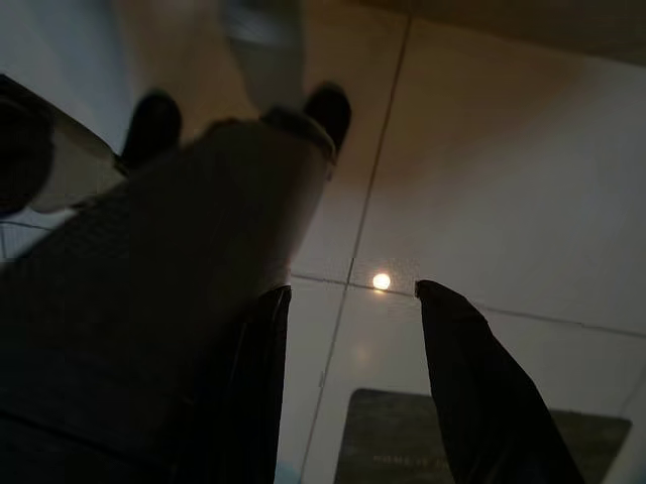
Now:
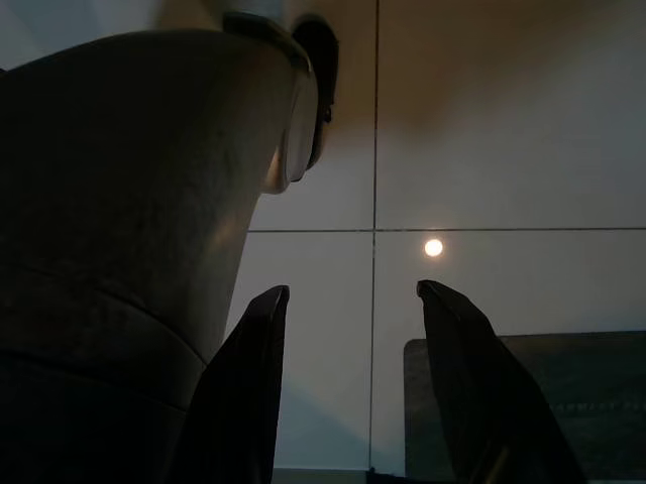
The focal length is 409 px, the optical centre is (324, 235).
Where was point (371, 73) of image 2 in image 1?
[375, 146]
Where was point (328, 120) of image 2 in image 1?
[329, 179]
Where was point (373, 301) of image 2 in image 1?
[332, 348]
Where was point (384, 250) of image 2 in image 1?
[351, 303]
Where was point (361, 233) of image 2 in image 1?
[334, 284]
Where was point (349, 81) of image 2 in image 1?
[354, 148]
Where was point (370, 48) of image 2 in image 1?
[379, 125]
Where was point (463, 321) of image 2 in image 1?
on the gripper
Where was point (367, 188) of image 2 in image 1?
[349, 245]
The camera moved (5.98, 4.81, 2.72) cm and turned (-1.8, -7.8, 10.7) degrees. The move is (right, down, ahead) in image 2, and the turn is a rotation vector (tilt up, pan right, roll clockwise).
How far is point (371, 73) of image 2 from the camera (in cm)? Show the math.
In image 1: (375, 146)
Lens distortion: small
Without the rotation = (375, 146) rotated by (1.8, 7.8, -10.7) degrees = (414, 117)
Shift in y = 117 - 73 = 44 px
Pixels from centre = 117 - 235 = -118 px
Depth = (focal length * move down - pixels from centre * move ahead) / shift = (409 * 4.81 - (-118) * 2.72) / 44 = (1967.29 - (-320.96)) / 44 = 2288.25 / 44 = 52.0 cm
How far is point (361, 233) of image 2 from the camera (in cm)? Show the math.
In image 1: (334, 284)
Lens distortion: small
Without the rotation = (334, 284) rotated by (1.8, 7.8, -10.7) degrees = (398, 264)
Shift in x = 398 - 361 = 37 px
Pixels from centre = 398 - 324 = 74 px
Depth = (focal length * move right - pixels from centre * move ahead) / shift = (409 * 5.98 - 74 * 2.72) / 37 = (2445.82 - 201.28) / 37 = 2244.54 / 37 = 60.7 cm
